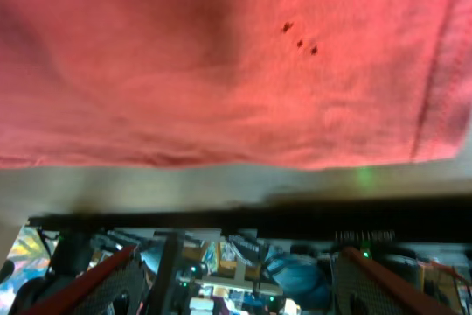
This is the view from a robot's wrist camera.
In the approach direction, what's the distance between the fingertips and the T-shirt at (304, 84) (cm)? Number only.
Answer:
4.6
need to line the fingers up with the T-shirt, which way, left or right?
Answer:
right
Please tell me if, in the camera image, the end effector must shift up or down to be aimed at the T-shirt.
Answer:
up
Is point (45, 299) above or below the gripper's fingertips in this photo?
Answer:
below
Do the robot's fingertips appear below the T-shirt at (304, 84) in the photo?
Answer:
yes
